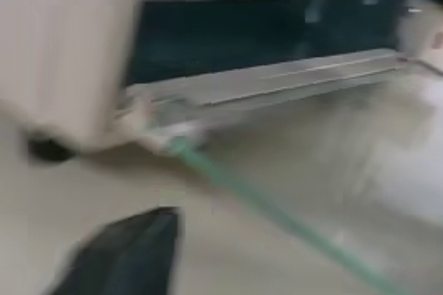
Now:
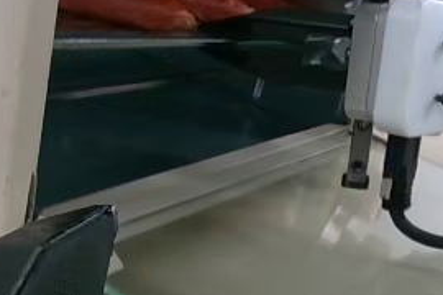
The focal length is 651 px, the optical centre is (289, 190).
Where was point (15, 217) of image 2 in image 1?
[96, 91]
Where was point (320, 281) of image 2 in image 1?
[370, 193]
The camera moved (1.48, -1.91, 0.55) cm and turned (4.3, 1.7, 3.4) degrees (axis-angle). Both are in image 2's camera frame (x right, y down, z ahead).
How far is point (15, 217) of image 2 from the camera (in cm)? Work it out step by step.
Match in image 1: (96, 91)
Lens distortion: small
Without the rotation = (96, 91) rotated by (-4.3, -1.7, -3.4) degrees = (72, 152)
Shift in y = 152 − 217 = -65 px
Pixels from centre = 152 − 190 = -38 px
Depth = (focal length × move down − pixels from centre × move ahead) / shift = (651 × (-1.91) − (-38) × 0.55) / (-65) = (-1243.41 − (-20.9)) / (-65) = -1222.51 / (-65) = 18.8 cm
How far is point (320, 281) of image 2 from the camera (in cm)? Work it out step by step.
Match in image 1: (370, 193)
Lens distortion: small
Without the rotation = (370, 193) rotated by (-4.3, -1.7, -3.4) degrees = (352, 238)
Shift in y = 238 − 281 = -43 px
Pixels from centre = 238 − 190 = 48 px
Depth = (focal length × move down − pixels from centre × move ahead) / shift = (651 × (-1.91) − 48 × 0.55) / (-43) = (-1243.41 − 26.4) / (-43) = -1269.81 / (-43) = 29.5 cm
